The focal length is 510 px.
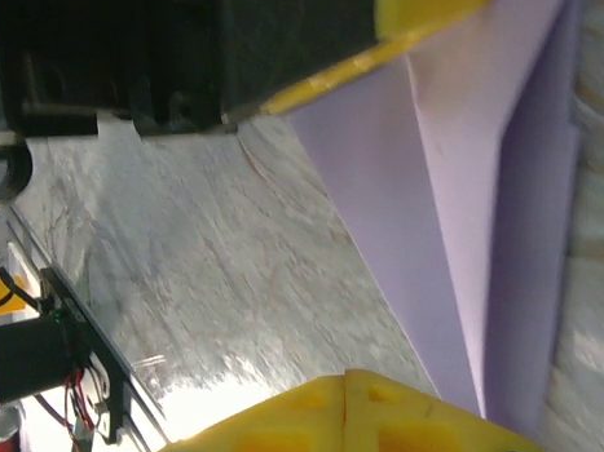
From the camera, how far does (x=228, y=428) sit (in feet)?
0.239

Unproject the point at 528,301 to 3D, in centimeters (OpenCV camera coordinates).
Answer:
(5.6, 1.9, 12.1)

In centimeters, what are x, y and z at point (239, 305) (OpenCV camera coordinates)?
(-2.8, 3.6, 23.4)

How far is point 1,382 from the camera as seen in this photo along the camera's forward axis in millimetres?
406

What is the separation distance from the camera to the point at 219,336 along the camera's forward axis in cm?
25.4

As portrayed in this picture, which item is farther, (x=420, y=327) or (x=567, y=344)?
(x=420, y=327)

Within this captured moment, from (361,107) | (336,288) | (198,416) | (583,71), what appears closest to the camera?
(583,71)

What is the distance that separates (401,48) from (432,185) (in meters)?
0.040

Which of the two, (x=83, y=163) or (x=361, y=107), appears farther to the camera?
(x=83, y=163)

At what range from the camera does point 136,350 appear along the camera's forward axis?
13.91 inches

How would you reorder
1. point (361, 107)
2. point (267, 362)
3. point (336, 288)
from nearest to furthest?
point (361, 107) < point (336, 288) < point (267, 362)

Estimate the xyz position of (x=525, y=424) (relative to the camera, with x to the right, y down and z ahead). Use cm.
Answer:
(5.7, 5.1, 12.6)

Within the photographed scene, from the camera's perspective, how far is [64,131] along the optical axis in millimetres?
103

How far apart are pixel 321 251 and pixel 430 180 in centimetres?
5.6

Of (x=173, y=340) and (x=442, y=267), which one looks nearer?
(x=442, y=267)

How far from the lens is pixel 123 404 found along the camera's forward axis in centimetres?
39.3

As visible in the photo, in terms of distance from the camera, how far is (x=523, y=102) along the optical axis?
4.53 inches

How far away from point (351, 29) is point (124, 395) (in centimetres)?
36.4

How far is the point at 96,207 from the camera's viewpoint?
1.255 ft

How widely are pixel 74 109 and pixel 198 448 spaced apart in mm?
66

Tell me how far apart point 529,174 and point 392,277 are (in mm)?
55

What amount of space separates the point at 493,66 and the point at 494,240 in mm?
44

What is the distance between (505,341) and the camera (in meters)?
0.128
